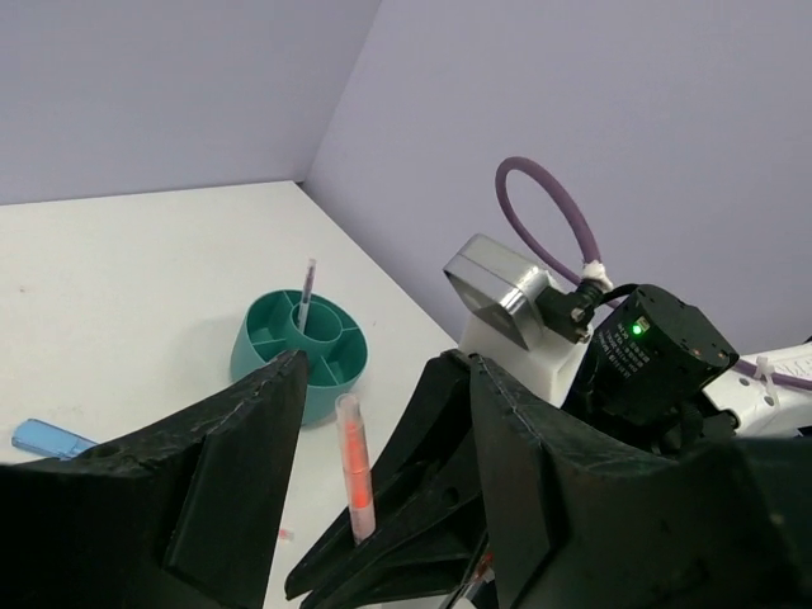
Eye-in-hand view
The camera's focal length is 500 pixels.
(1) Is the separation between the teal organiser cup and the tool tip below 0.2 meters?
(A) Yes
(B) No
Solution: B
